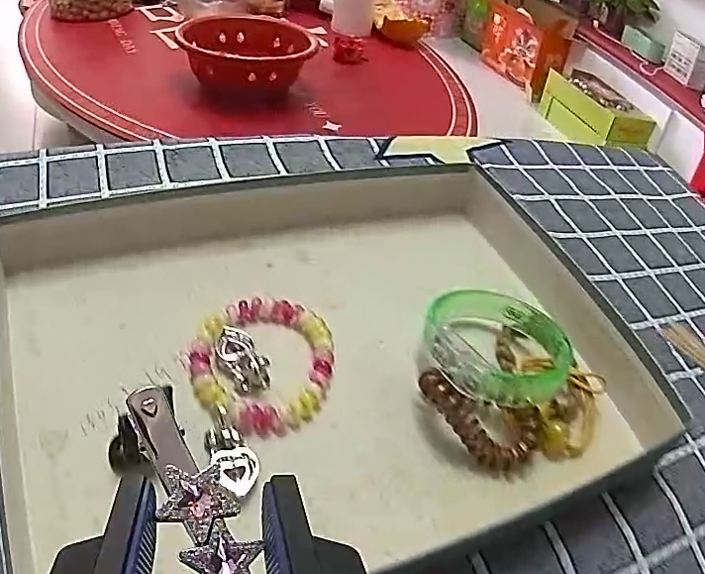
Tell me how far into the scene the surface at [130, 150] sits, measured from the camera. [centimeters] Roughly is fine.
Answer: 32
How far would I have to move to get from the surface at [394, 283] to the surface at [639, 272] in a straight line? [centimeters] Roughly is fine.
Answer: 15
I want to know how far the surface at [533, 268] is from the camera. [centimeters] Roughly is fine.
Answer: 29
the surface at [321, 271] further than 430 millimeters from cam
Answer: No
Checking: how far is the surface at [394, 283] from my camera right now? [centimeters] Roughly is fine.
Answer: 26
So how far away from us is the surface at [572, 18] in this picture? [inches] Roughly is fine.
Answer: 85
